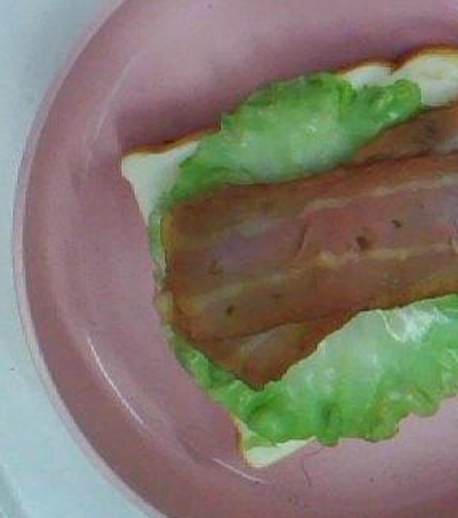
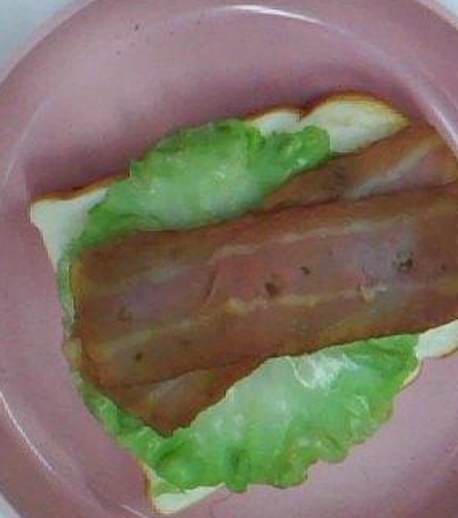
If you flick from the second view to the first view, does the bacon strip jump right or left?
right

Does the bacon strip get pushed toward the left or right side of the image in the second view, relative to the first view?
left

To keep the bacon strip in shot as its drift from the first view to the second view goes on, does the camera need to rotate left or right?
left

